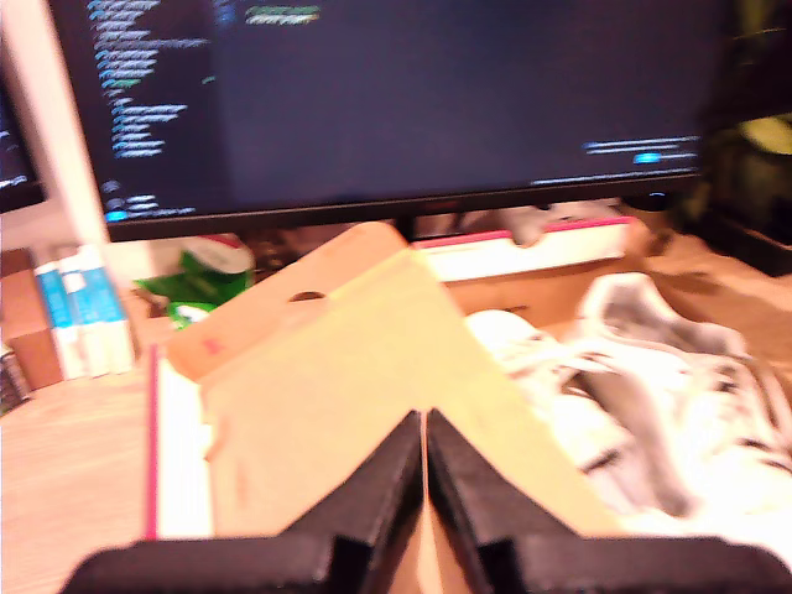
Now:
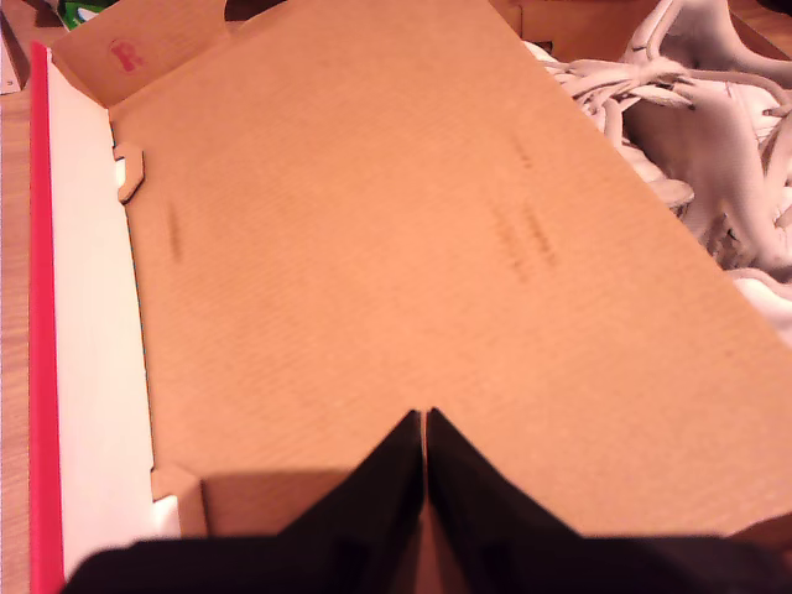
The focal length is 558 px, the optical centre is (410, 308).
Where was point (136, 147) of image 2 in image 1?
[217, 416]
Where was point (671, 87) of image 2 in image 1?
[595, 359]
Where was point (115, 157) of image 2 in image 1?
[202, 422]
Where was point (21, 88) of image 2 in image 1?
[136, 366]
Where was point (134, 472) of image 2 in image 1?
out of view
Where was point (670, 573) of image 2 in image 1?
on the gripper
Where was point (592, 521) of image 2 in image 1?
out of view
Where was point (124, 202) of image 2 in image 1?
[207, 459]
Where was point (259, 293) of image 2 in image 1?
hidden
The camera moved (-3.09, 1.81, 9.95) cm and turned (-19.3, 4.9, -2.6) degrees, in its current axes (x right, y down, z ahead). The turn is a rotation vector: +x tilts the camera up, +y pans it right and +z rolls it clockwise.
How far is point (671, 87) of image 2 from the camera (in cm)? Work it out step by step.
Match in image 1: (595, 359)
Lens distortion: small
With the camera's turn undone = (595, 359) rotated by (19.3, -4.9, 2.6) degrees = (549, 177)
Parallax in x = 549 - 671 = -122 px
Pixels from centre = 549 - 410 = 139 px
Depth = (focal length * move right - pixels from centre * move ahead) / parallax = (558 * (-3.09) - 139 * 9.95) / (-122) = (-1724.22 - 1383.05) / (-122) = -3107.27 / (-122) = 25.5 cm
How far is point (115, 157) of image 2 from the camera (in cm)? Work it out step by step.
Match in image 1: (202, 422)
Lens distortion: small
With the camera's turn undone = (202, 422) rotated by (19.3, -4.9, 2.6) degrees = (147, 222)
Parallax in y = 222 - 157 = 65 px
Pixels from centre = 222 - 308 = -86 px
Depth = (focal length * move down - pixels from centre * move ahead) / parallax = (558 * 1.81 - (-86) * 9.95) / 65 = (1009.98 - (-855.7)) / 65 = 1865.68 / 65 = 28.7 cm
